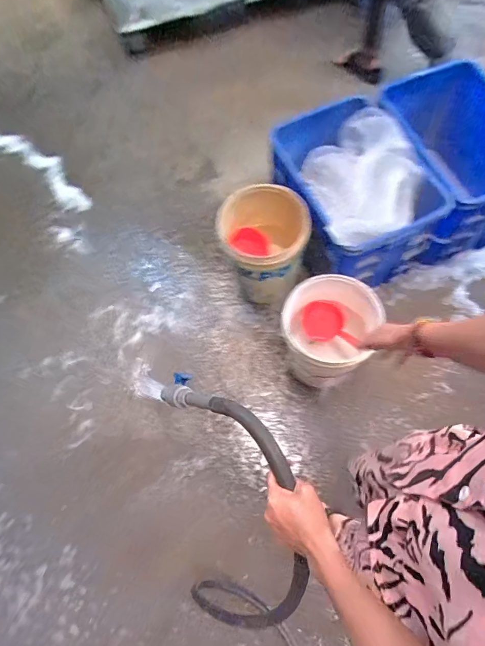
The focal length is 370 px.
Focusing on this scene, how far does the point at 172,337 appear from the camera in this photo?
4.874 ft

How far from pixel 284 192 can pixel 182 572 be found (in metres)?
1.349

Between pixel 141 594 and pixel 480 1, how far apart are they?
3092 millimetres

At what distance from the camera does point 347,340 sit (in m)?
1.250

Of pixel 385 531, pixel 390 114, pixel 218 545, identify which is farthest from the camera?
pixel 390 114

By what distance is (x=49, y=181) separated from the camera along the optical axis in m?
1.937

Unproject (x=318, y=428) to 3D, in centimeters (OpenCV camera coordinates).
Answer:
(27.9, 38.7, 129.0)

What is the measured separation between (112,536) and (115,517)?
64 millimetres

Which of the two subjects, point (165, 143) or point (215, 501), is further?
point (165, 143)

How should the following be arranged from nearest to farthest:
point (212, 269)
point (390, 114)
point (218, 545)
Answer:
point (218, 545)
point (390, 114)
point (212, 269)

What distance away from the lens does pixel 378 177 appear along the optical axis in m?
1.282

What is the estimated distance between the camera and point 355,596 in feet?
1.125

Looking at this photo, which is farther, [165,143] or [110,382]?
[165,143]

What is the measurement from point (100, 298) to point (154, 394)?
92.3cm

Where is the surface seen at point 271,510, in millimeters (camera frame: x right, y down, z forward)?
(36, 232, 424)

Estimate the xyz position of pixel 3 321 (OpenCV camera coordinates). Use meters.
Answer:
(-1.016, 0.007, 1.627)

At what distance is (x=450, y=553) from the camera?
24.2 cm

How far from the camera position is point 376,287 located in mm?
1510

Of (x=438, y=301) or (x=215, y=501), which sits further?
(x=438, y=301)

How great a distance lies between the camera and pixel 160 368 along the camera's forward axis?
4.602 feet

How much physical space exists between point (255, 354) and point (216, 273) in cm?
40.2

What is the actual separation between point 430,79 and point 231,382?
1.318 m

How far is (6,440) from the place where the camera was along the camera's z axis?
4.589 feet
